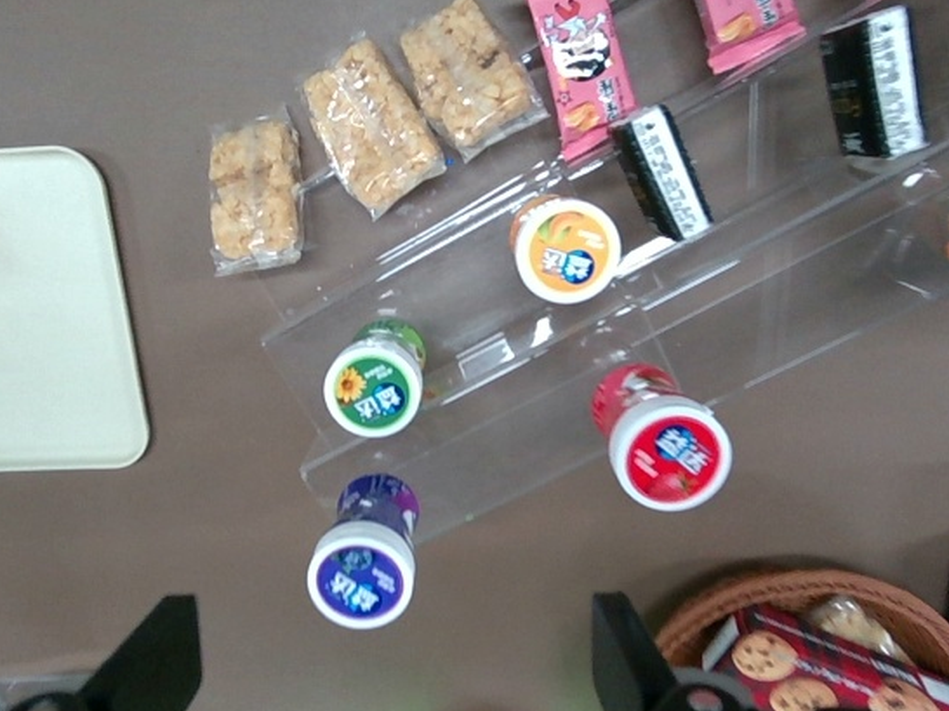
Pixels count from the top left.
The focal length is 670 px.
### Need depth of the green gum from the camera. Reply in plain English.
From the lens, the green gum is about 37.8 cm away.

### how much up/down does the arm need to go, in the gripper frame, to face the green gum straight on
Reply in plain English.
In the tool frame, the green gum's up/down displacement from the approach line is 1.9 cm up.

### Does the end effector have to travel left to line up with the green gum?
Yes.

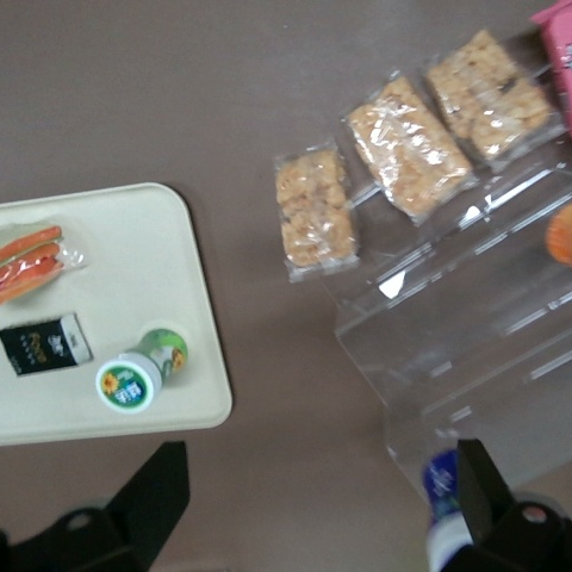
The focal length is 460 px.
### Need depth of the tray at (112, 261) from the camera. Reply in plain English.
From the lens, the tray is about 46.7 cm away.

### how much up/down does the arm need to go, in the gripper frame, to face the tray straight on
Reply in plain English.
In the tool frame, the tray's up/down displacement from the approach line is 3.9 cm up.

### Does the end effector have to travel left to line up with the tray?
Yes.

